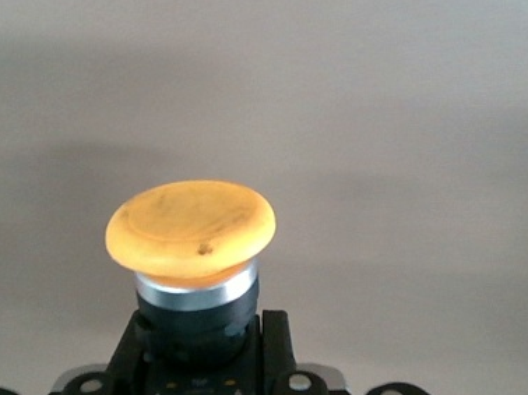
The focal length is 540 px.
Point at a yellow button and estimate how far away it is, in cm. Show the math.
Pixel: (192, 229)
Edge pixels: (106, 246), (274, 215)
Apparent size = √((274 - 106)² + (246 - 215)²) = 171 px
Physical size ≈ 4.0 cm
Distance from the camera = focal length × physical size / apparent size = 540 × 4.0 / 171 = 12.6 cm
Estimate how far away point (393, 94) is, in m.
0.211
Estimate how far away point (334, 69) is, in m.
0.208
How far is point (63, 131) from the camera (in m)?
0.213
